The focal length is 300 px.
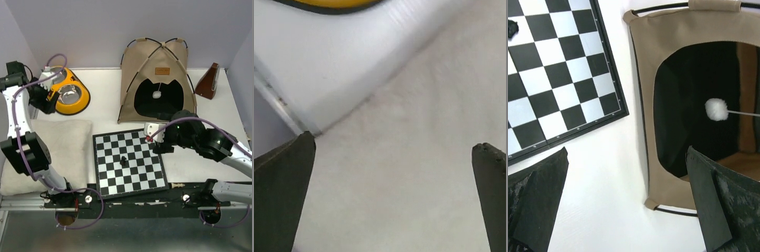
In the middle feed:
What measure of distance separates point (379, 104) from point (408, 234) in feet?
0.409

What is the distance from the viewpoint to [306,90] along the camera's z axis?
0.359 metres

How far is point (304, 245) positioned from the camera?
1.005 feet

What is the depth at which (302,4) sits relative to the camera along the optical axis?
12.09 inches

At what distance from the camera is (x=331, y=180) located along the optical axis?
0.279m

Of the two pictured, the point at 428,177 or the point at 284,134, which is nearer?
the point at 428,177

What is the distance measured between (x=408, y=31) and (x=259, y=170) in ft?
0.793

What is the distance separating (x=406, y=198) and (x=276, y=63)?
0.705ft

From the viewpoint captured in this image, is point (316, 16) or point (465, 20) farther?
point (316, 16)

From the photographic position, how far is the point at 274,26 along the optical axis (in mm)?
339

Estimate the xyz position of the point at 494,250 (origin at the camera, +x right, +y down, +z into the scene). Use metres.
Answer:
(0.045, 0.048, 0.115)

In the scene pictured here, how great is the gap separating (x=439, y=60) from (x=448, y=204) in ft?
0.434

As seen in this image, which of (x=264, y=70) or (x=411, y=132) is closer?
(x=411, y=132)

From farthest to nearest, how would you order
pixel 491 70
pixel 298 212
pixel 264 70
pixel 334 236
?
1. pixel 264 70
2. pixel 334 236
3. pixel 491 70
4. pixel 298 212

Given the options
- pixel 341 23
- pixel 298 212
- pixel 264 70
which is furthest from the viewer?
pixel 264 70

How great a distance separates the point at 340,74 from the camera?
13.45 inches

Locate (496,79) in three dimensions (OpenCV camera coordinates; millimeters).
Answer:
(95, -38, 238)

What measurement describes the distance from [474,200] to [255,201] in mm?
221

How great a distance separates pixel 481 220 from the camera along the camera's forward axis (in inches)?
11.05

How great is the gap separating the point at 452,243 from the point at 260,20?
0.312 m

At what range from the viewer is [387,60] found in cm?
32.4

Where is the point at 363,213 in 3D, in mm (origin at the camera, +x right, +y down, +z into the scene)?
(-15, 81, 281)

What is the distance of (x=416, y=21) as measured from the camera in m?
0.304
